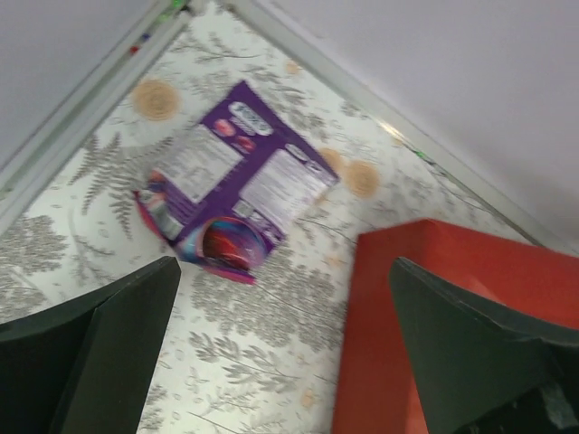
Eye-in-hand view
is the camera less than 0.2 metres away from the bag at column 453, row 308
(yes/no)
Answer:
yes
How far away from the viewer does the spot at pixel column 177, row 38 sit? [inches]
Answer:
Depth: 13.2 inches.
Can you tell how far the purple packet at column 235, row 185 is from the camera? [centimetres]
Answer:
Looks like 30.1 centimetres.
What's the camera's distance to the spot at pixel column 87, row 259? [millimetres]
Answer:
The camera is 290 millimetres from the spot at pixel column 87, row 259.
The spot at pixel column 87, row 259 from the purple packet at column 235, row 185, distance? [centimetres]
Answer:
Approximately 13.8 centimetres.
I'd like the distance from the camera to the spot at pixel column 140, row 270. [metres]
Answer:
Maybe 0.126 metres.
